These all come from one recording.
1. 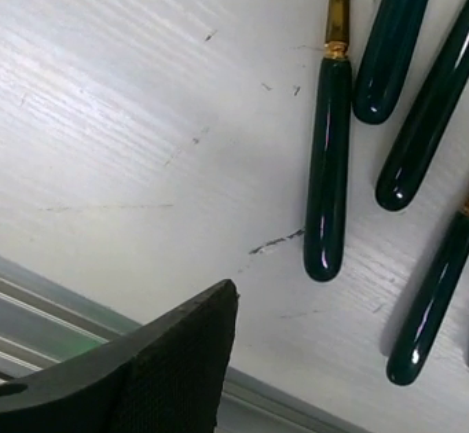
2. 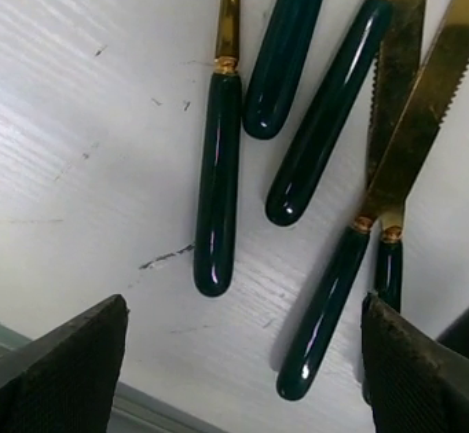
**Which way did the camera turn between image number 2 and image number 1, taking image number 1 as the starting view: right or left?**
right

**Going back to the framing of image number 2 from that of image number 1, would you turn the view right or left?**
right

